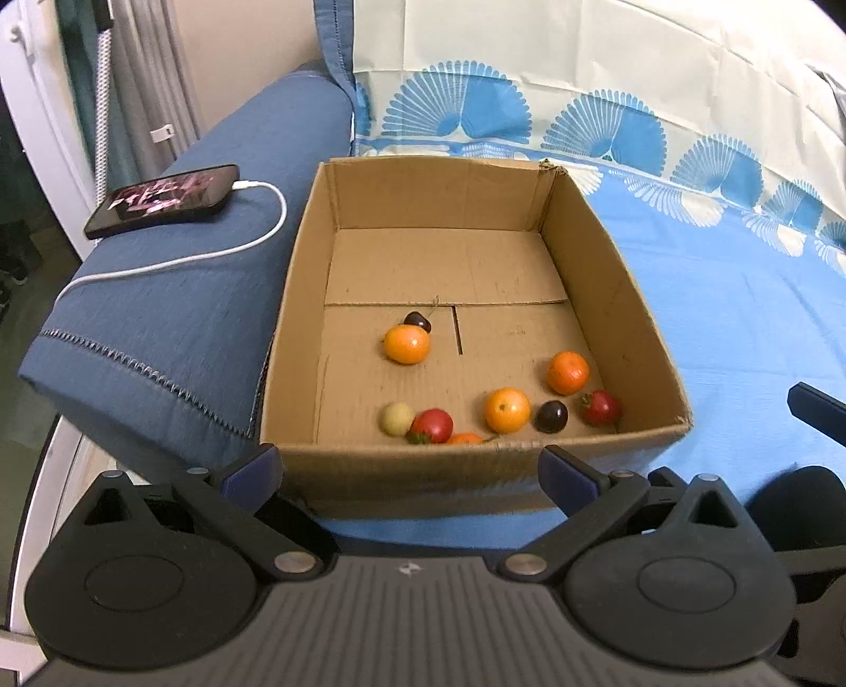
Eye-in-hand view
Suppose I flip the picture like a mirror. Where does the phone land relative to the dark cherry at 550,418: left or right? -> right
After turning this image a quarter turn clockwise, is the phone below or above the dark cherry at 550,418? -> above
